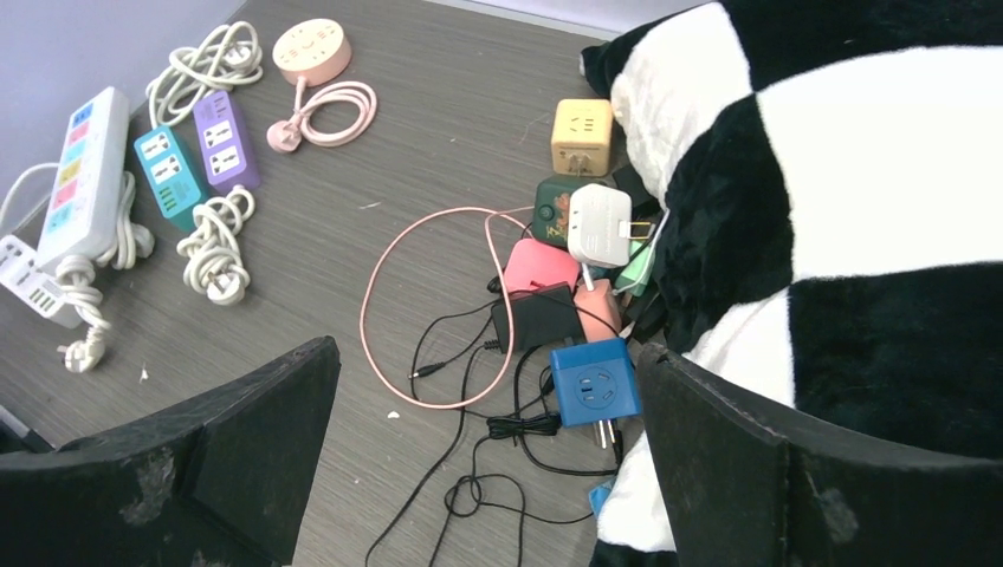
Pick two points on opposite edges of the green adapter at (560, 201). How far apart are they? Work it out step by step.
True span: about 6.4 cm
Edge pixels: (539, 239), (574, 176)
Apparent span = sqrt((574 - 539)^2 + (239 - 176)^2) = 72 px
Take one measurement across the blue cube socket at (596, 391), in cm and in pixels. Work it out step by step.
True span: about 5.8 cm
Edge pixels: (586, 344), (603, 421)
Apparent span = sqrt((603 - 586)^2 + (421 - 344)^2) = 79 px
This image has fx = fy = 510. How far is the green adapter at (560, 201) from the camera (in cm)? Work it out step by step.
Depth = focal length * true span / apparent span = 510 * 6.4 / 72 = 45.3 cm
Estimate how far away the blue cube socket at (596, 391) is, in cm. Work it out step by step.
Depth = focal length * true span / apparent span = 510 * 5.8 / 79 = 37.4 cm
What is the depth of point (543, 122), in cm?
58.7
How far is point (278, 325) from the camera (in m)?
0.53
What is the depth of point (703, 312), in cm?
33.5
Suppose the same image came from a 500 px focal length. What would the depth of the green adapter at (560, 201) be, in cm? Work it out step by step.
Depth = focal length * true span / apparent span = 500 * 6.4 / 72 = 44.4 cm
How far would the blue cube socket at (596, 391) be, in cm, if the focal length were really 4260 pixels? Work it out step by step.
Depth = focal length * true span / apparent span = 4260 * 5.8 / 79 = 312.8 cm
